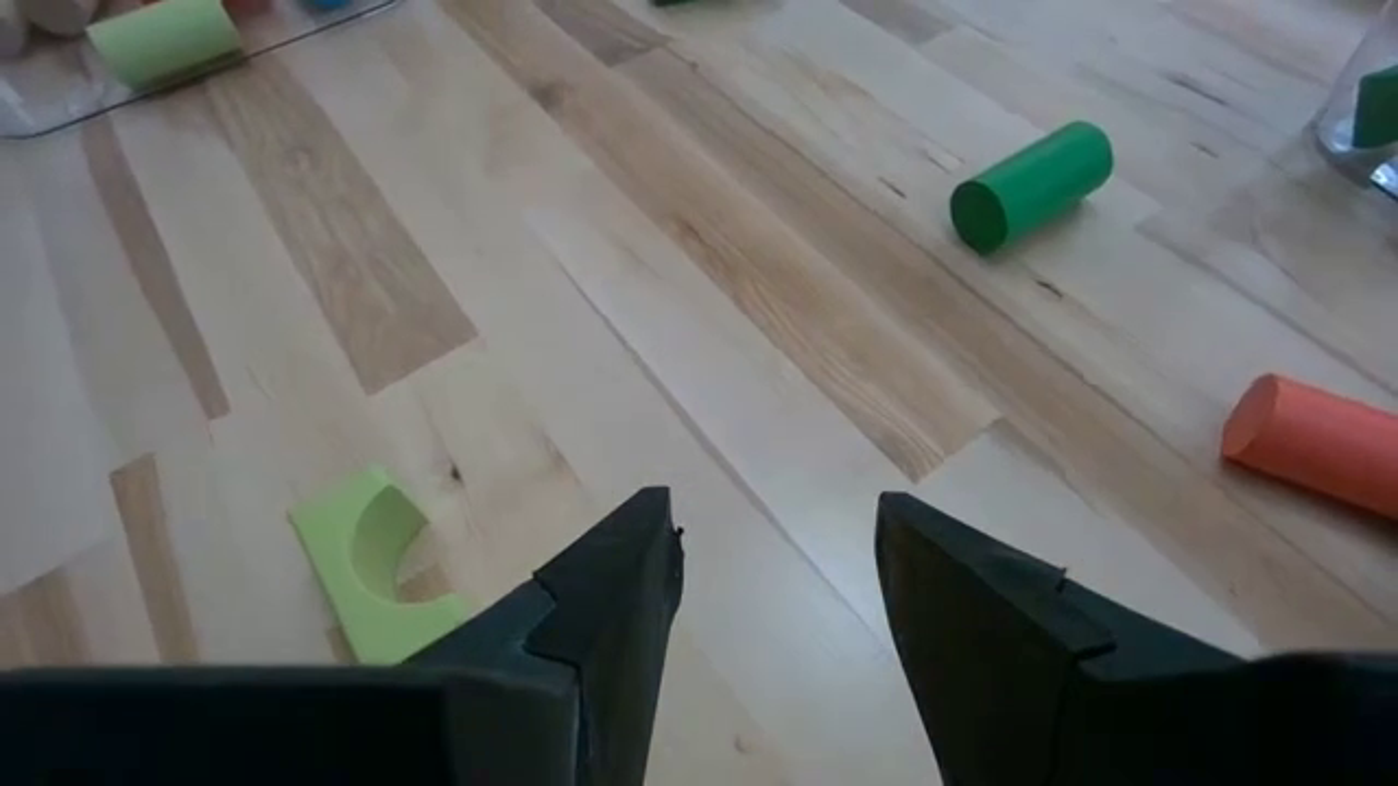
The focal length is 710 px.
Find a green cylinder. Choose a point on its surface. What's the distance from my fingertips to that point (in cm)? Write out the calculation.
Where the fingertips would meet: at (779, 517), depth ≈ 10.9 cm
Green cylinder: at (1029, 184), depth ≈ 26.8 cm
Forward = object depth - fingertip depth = 26.8 - 10.9 = 15.9 cm
Right of the fingertips ≈ 11.1 cm
Down from the fingertips ≈ -9.9 cm
Total distance = √(forward² + right² + down²) = √(15.9² + 11.1² + (-9.9)²) = 21.8 cm
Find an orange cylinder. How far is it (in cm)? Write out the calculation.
Pixel: (1318, 444)
Opposite edges: (1304, 489), (1336, 394)
Apparent size = √((1336 - 1304)² + (489 - 394)²) = 100 px
True size ≈ 3.0 cm
Distance = focal length · true size / apparent size = 710 · 3.0 / 100 = 21.3 cm
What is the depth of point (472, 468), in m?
0.24
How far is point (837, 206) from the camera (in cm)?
30.3
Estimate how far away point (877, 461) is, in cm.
23.8
